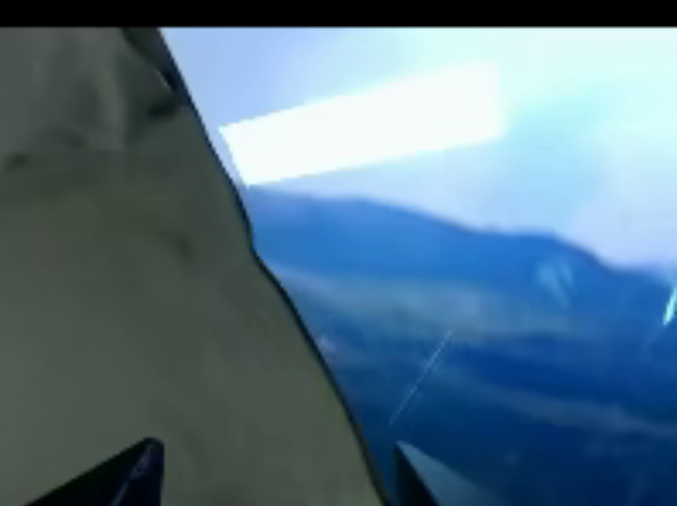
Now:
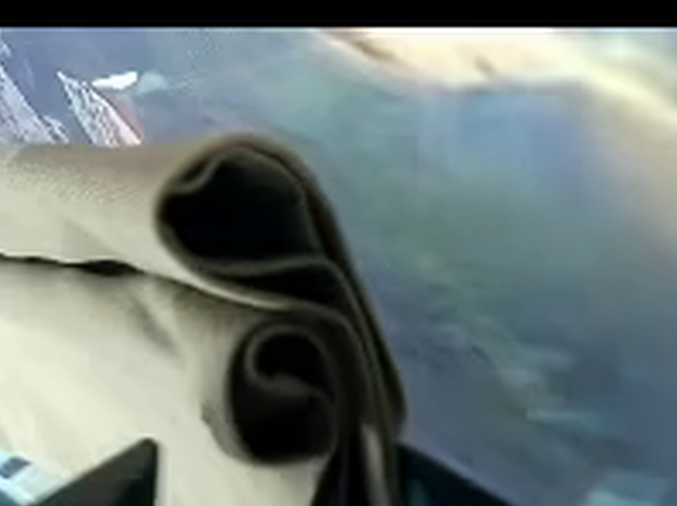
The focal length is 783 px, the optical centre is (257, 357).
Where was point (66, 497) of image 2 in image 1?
on the gripper
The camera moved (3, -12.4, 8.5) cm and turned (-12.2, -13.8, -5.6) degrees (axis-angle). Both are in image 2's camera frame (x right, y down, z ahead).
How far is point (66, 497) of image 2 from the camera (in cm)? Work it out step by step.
In image 1: it moves with the camera, so can't triangulate
Depth by eye ≈ 15.7 cm
